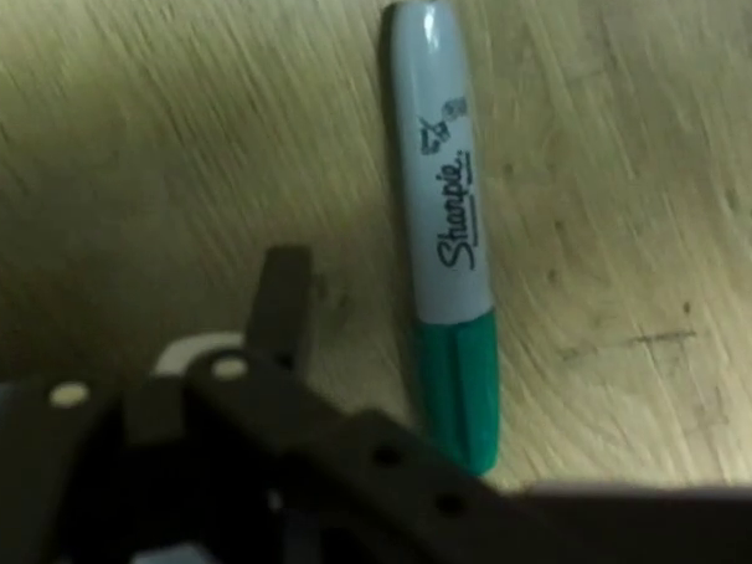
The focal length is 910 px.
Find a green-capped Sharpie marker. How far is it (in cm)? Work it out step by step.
Position in the image: (454, 322)
Endpoints: (409, 240), (483, 234)
Size in pixels = √((483 − 409)² + (240 − 234)²) = 74 px
Physical size ≈ 2.0 cm
Depth = focal length × physical size ÷ size in pixels = 910 × 2.0 ÷ 74 = 24.6 cm
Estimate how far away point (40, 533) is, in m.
0.086
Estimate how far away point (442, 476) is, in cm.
8.9
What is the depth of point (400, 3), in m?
0.232
